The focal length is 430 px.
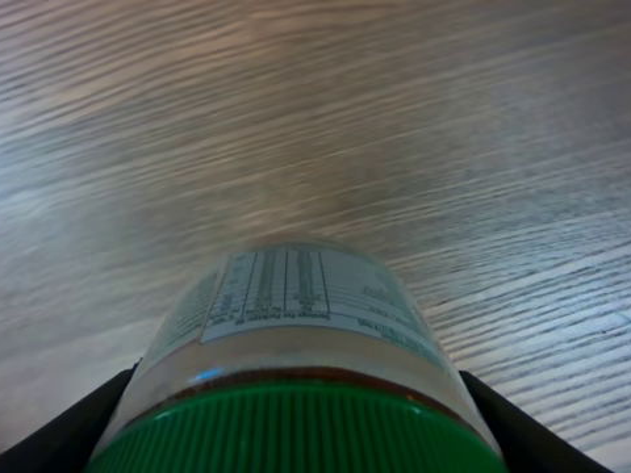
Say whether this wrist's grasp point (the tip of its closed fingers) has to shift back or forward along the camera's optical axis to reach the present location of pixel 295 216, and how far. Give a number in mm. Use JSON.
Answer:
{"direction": "forward", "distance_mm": 78}

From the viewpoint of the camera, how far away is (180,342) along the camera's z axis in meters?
0.073

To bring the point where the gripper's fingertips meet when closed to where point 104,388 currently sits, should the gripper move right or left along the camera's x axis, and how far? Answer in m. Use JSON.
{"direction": "left", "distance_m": 0.036}

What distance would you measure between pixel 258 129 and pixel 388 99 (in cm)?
5.1

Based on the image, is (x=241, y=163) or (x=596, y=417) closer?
(x=241, y=163)

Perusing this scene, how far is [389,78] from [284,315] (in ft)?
0.395

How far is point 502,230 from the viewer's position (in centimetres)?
18.4

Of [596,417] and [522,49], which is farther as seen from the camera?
[596,417]

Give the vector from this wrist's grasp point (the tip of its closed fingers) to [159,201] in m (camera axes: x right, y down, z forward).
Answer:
(-0.057, -0.048, 0.070)

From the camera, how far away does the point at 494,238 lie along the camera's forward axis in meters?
0.185

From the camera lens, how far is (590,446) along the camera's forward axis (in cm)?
22.3

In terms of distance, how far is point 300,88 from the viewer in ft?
0.522

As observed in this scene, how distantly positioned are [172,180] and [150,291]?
0.048 m

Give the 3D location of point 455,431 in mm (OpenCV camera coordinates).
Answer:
(20, 28, 61)

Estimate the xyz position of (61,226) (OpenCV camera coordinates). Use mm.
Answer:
(-100, -4, 163)

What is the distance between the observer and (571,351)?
8.08 inches

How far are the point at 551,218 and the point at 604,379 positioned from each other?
91 mm

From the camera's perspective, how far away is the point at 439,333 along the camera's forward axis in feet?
0.639

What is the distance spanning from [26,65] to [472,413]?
175 millimetres

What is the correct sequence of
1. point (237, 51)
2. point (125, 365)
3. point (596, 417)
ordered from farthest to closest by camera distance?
point (596, 417), point (125, 365), point (237, 51)

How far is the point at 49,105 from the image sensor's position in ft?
0.495

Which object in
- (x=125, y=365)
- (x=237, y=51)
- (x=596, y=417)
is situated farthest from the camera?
(x=596, y=417)

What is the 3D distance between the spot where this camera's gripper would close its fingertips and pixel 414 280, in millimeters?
104

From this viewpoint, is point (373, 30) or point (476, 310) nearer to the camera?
point (373, 30)

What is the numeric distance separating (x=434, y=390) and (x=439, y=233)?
122mm

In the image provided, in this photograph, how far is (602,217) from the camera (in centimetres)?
18.7

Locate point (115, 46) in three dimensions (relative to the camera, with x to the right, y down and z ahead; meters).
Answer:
(-0.072, -0.068, 0.148)
